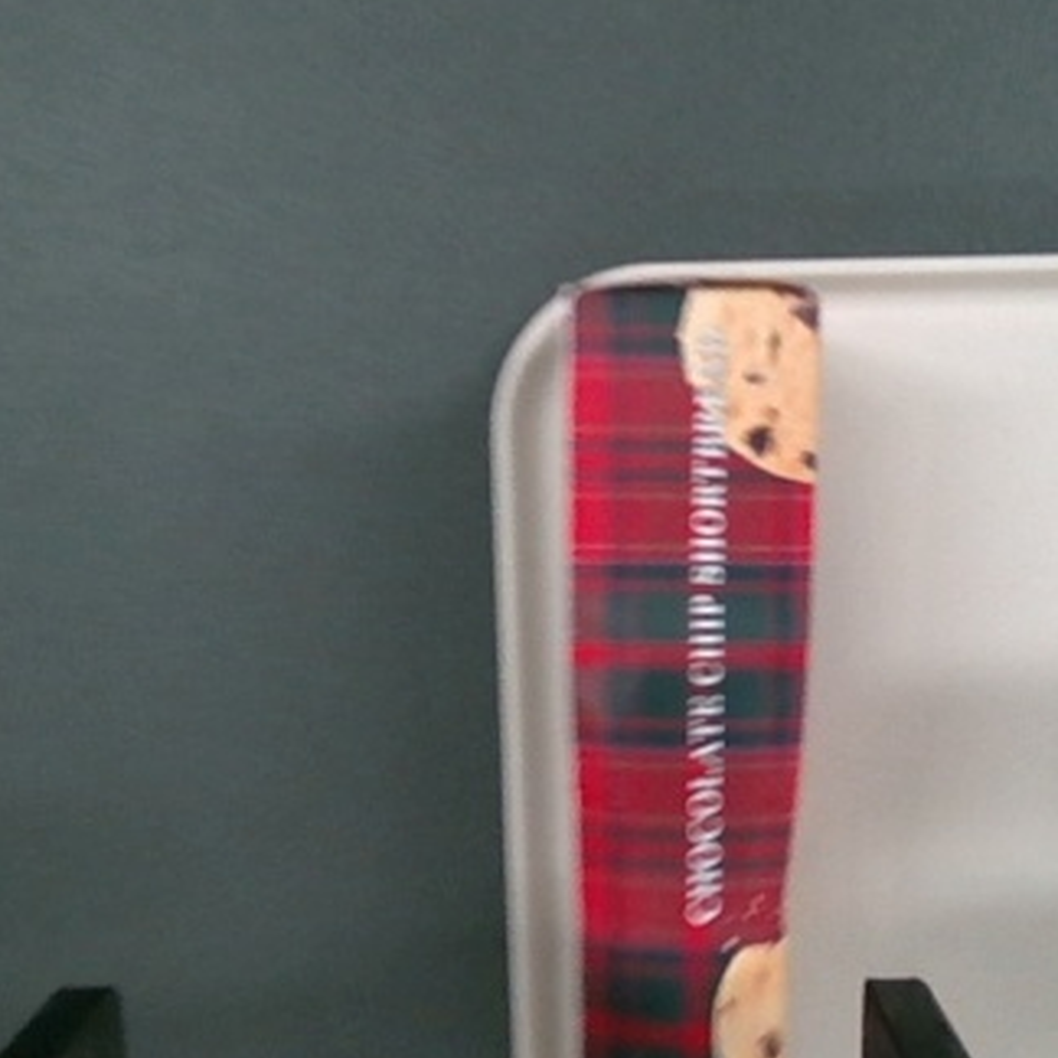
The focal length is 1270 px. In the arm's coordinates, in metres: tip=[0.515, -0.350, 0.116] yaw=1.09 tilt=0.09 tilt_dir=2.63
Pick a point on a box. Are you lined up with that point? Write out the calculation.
Box: at (697, 798)
Going straight down, the gripper lands at: (517, 789)
Error right in the picture ~ 0.032 m
Error up in the picture ~ 0.014 m
Picture right, in the arm's axes = (cos(yaw), sin(yaw)) = (cos(1.09), sin(1.09)) = (0.462, 0.887)
Picture up, in the arm's axes = (-sin(yaw), cos(yaw)) = (-0.887, 0.462)
Move = error right * picture right + error up * picture up = 0.032 * (0.462, 0.887) + 0.014 * (-0.887, 0.462) = (0.002, 0.035) m
New position = tip + move = (0.515, -0.350) + (0.002, 0.035) = (0.517, -0.315) m
Length of the move = sqrt(0.002**2 + 0.035**2) = 0.035 m
Lined up (within 0.02 m)? 0.035 >= 0.02, so no
